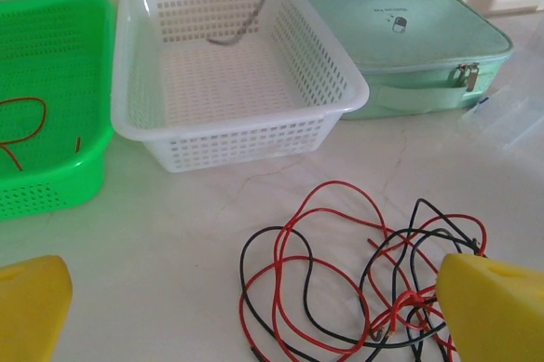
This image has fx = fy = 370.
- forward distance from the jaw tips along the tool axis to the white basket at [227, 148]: 272 mm
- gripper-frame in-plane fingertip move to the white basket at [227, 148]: 23 mm to the left, 104 mm down
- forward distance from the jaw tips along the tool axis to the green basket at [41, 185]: 218 mm
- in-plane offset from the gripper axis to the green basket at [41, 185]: 196 mm to the left, 116 mm down
